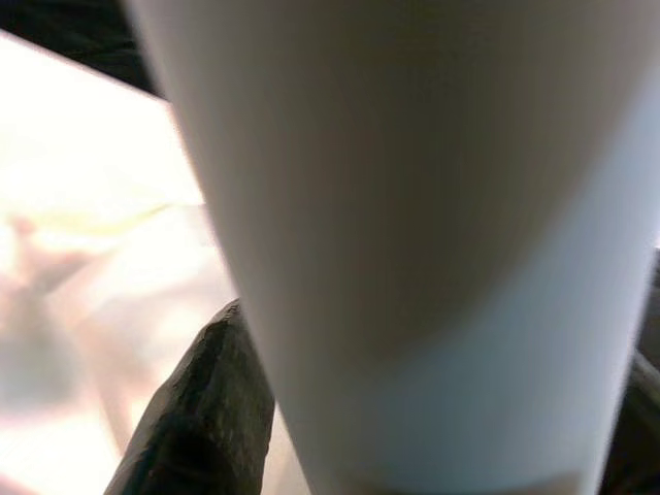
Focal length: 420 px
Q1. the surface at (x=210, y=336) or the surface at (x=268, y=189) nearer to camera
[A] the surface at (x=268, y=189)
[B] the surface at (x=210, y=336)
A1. A

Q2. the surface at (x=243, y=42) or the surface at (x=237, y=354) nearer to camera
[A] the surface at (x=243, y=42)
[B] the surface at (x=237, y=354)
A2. A

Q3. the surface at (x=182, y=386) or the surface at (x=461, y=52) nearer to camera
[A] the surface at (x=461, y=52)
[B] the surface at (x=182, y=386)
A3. A

